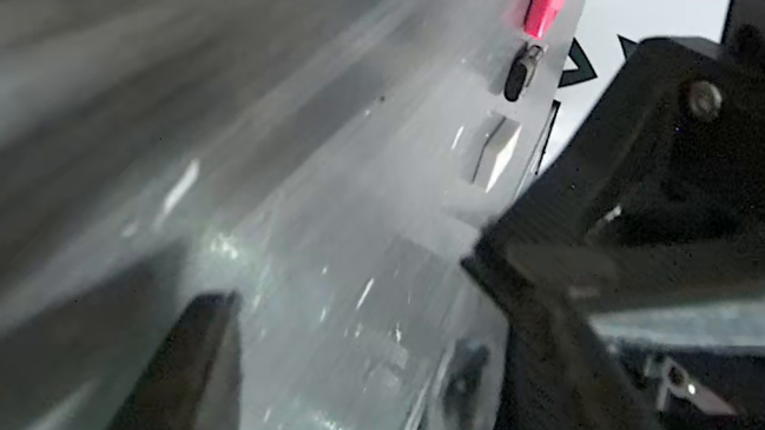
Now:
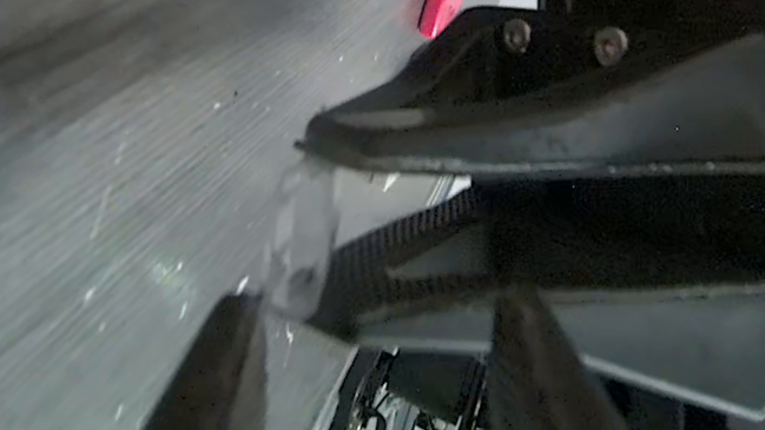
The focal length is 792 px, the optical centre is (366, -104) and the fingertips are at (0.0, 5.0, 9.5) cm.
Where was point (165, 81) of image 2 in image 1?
[330, 91]
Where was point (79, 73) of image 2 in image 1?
[269, 84]
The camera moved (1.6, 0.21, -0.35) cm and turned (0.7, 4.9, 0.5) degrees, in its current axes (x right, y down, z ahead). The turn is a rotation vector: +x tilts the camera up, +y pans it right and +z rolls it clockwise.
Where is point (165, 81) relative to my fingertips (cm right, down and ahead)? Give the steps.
Same point in image 1: (330, 91)
Lens distortion: small
Corrected for the turn = (330, 91) rotated by (-0.7, -4.9, -0.5) degrees = (263, 103)
Parallax in x = 263 − 165 = 98 px
Pixels from centre = 263 − 366 = -103 px
Depth = (focal length × move right − pixels from centre × move ahead) / parallax = (792 × 1.6 − (-103) × (-0.35)) / 98 = (1267.2 − 36.05) / 98 = 1231.15 / 98 = 12.6 cm
Right of the camera = (x − centre x) × depth / focal length = (165 − 366) × 12.6 / 792 = -3.2 cm
Down from the camera = (y − centre y) × depth / focal length = (81 − (-104)) × 12.6 / 792 = 2.9 cm
Offset = (right, down, depth) − fingertips = (-3.2, 2.9, 12.6) − (0.0, 5.0, 9.5) = (-3.2, -2.1, 3.1) cm
Would closing now pinch that exact spot? no
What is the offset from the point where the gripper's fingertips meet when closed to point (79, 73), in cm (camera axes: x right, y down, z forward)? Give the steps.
Same point in image 1: (269, 84)
Lens distortion: small
Corrected for the turn = (269, 84) rotated by (-0.7, -4.9, -0.5) degrees = (201, 98)
Parallax in x = 201 − 79 = 122 px
Pixels from centre = 201 − 366 = -165 px
Depth = (focal length × move right − pixels from centre × move ahead) / parallax = (792 × 1.6 − (-165) × (-0.35)) / 122 = (1267.2 − 57.75) / 122 = 1209.45 / 122 = 9.9 cm
Right of the camera = (x − centre x) × depth / focal length = (79 − 366) × 9.9 / 792 = -3.6 cm
Down from the camera = (y − centre y) × depth / focal length = (73 − (-104)) × 9.9 / 792 = 2.2 cm
Offset = (right, down, depth) − fingertips = (-3.6, 2.2, 9.9) − (0.0, 5.0, 9.5) = (-3.6, -2.8, 0.4) cm
Would closing now pinch that exact spot? no
